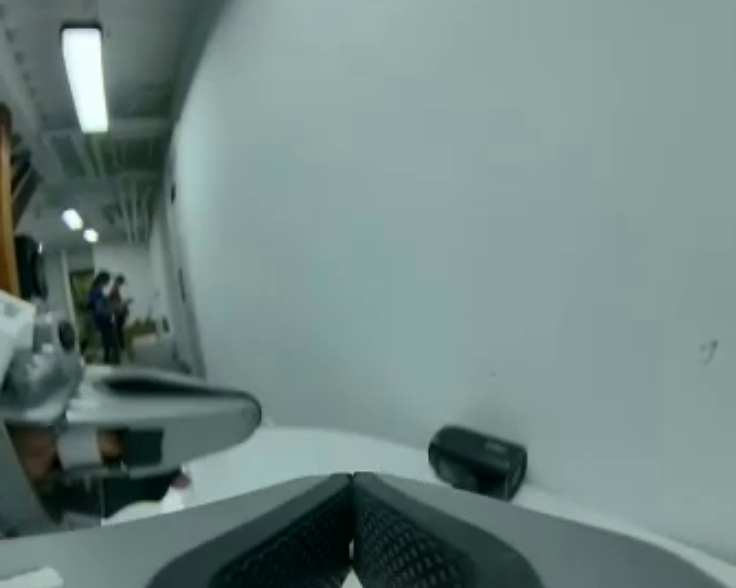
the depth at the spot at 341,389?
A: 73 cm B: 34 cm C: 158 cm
A
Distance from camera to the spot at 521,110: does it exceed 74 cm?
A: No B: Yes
A
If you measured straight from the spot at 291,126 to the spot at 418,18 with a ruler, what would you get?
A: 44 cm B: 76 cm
A
